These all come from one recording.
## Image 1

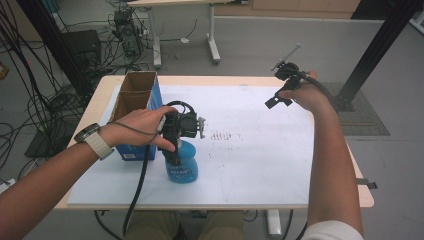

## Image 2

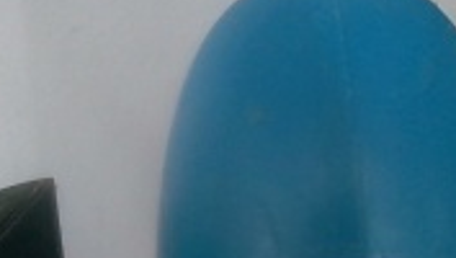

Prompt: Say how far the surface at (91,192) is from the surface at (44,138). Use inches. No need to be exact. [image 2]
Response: 1 inch.

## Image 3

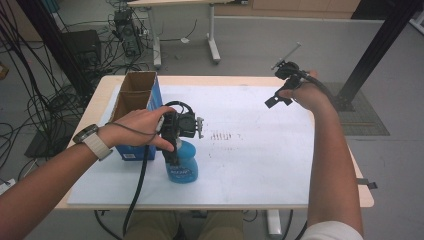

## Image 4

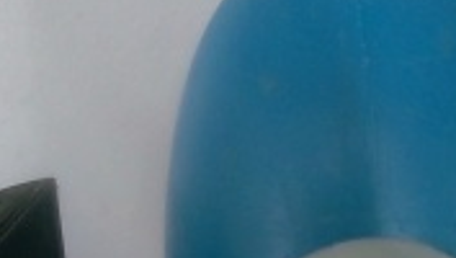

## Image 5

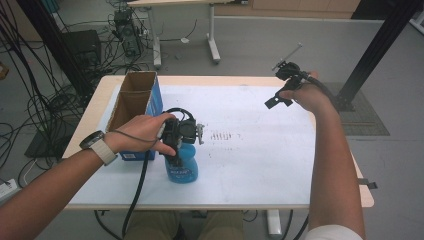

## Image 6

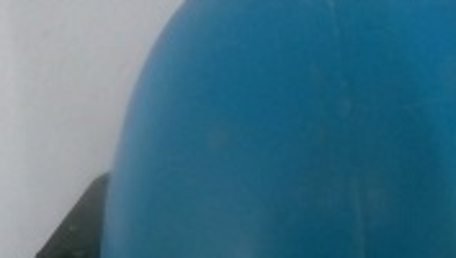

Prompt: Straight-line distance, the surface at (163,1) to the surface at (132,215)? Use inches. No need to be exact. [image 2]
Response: 4 inches.

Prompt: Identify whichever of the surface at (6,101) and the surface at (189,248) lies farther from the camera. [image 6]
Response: The surface at (6,101).

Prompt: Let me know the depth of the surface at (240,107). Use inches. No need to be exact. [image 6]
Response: 3 inches.

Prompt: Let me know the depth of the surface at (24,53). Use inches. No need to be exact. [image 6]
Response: 8 inches.

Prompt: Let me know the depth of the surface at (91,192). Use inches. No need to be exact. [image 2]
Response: 10 inches.

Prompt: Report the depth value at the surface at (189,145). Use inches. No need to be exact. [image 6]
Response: 3 inches.

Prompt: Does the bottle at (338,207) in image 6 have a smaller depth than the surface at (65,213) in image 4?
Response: Yes.

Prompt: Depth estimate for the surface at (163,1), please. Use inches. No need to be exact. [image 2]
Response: 9 inches.

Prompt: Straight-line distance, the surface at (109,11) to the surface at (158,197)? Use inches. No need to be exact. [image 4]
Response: 3 inches.

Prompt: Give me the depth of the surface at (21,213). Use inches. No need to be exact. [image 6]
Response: 9 inches.

